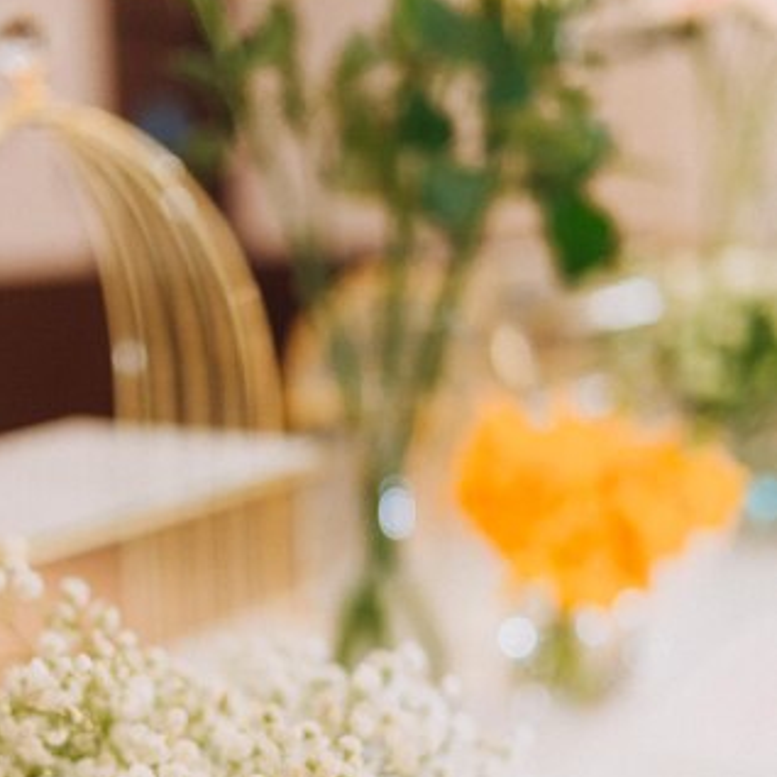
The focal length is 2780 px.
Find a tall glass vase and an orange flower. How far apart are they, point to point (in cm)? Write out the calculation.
Tall glass vase: pixel (387, 441), depth ~ 134.3 cm
Orange flower: pixel (590, 499), depth ~ 129.2 cm
Gap in the image plane ~ 9.7 cm
Depth gap = 134.3 - 129.2 = 5.1 cm
Total distance = sqrt(gap in the image plane**2 + depth gap**2) = sqrt(9.7**2 + 5.1**2) = 11.0 cm
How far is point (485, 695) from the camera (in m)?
1.428
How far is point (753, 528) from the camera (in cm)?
172.1
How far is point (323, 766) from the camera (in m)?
0.887
